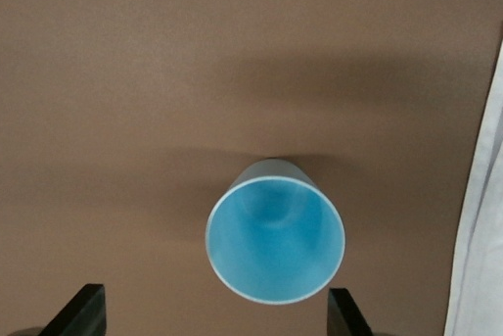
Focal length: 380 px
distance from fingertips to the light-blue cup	13.1cm
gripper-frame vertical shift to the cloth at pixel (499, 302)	down 6.0cm
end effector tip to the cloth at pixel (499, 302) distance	25.6cm
